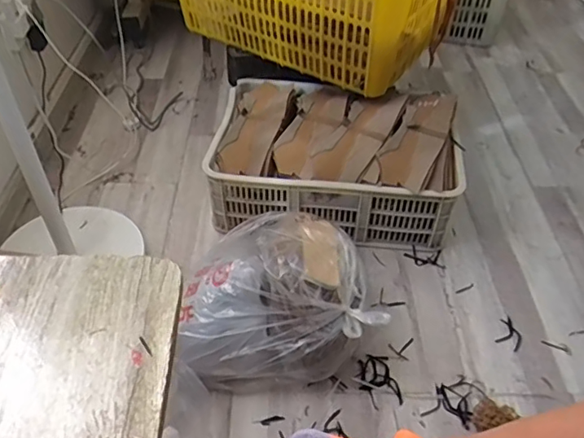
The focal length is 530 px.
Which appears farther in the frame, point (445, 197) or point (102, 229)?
point (102, 229)

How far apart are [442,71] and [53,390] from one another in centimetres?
177.2

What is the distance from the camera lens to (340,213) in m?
1.310

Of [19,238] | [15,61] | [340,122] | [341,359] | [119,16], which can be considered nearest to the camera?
[341,359]

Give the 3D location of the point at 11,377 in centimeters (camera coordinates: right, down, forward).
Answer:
(-26.9, 15.2, 51.3)

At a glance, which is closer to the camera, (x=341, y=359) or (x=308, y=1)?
(x=341, y=359)

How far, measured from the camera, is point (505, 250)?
4.481 ft

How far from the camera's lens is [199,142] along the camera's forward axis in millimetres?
1676

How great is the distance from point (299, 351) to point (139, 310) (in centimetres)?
48.3

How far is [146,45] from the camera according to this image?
2200 mm

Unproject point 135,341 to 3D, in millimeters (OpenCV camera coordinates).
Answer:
(-159, 124, 541)

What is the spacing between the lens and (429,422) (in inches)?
41.17

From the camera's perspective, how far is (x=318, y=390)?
1083 mm

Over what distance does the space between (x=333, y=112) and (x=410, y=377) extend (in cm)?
67.8

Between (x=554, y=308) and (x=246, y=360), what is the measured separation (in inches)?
28.95

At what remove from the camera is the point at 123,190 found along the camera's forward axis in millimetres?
1548

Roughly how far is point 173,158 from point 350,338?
2.961ft

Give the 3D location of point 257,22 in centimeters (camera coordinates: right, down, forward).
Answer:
(-9.1, -52.4, 142.2)

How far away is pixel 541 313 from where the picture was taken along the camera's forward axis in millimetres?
1235

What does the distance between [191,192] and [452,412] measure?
89.6 centimetres

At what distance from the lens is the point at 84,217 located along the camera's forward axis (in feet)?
4.562

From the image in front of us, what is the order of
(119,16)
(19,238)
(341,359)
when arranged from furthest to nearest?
(119,16) → (19,238) → (341,359)

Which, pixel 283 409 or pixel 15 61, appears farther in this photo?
pixel 15 61
